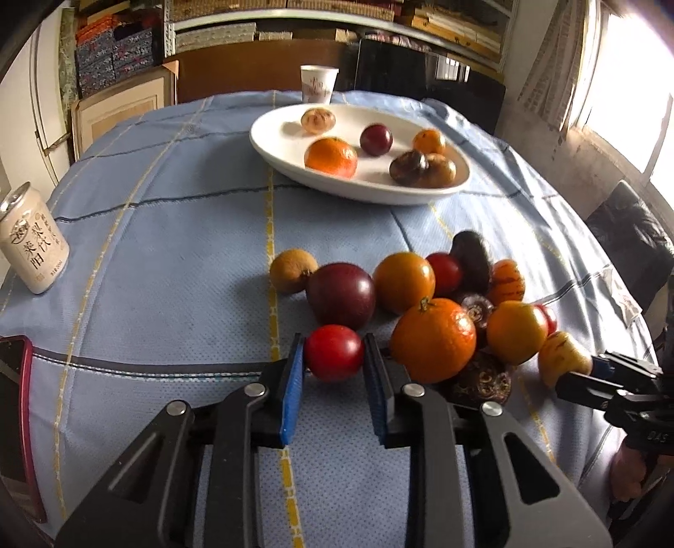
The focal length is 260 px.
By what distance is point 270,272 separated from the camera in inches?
6.10

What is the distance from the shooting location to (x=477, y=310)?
14.9 cm

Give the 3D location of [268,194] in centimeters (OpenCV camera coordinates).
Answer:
(-5.9, -7.6, 22.4)

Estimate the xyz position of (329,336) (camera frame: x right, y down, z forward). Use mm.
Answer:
(-2, 25, 112)

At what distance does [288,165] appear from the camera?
0.193 meters

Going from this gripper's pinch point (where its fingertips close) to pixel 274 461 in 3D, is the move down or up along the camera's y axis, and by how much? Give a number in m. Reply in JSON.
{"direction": "down", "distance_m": 0.053}

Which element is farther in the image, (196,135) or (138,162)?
(196,135)

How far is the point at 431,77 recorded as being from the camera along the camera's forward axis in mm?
1941

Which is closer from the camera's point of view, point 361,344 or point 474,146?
point 361,344

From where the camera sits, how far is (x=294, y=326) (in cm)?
14.9

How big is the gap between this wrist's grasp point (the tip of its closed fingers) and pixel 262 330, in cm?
4.3

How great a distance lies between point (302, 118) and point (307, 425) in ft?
1.108

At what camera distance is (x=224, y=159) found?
0.858ft

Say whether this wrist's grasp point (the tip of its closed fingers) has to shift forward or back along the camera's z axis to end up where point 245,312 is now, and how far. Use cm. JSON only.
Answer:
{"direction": "forward", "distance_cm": 1.9}

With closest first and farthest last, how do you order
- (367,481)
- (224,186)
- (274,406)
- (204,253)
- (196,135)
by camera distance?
1. (274,406)
2. (367,481)
3. (204,253)
4. (224,186)
5. (196,135)

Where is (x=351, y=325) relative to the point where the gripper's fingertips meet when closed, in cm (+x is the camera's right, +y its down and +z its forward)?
(1.0, -1.0, 0.4)

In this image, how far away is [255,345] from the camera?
0.138m

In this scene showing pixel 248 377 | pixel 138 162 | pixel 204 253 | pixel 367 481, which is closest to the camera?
pixel 367 481

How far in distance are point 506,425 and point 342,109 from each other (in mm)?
414

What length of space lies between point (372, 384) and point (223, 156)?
294 mm

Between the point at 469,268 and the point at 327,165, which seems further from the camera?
the point at 327,165

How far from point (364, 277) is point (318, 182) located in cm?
9.9

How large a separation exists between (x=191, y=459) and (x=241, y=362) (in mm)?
76

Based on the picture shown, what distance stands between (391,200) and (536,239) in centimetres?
21.3

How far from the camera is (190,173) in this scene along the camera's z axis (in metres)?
0.239

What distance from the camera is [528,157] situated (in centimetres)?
112.8

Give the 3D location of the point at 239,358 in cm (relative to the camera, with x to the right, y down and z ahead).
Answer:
(-5.1, 4.4, 13.2)
